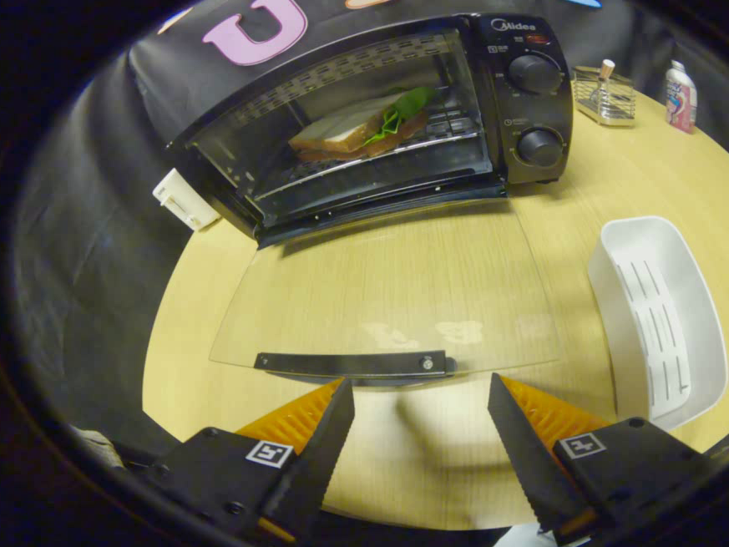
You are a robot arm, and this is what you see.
What is the depth value of the point at x=575, y=117? In cm, please. approximately 27.7 cm
What is the depth value of the point at x=546, y=301? In cm, please. approximately 16.3 cm
What is the depth value of the point at x=375, y=336? In cm, please. approximately 20.9 cm
What is the depth value of the point at x=581, y=325? In cm, please. approximately 14.0 cm
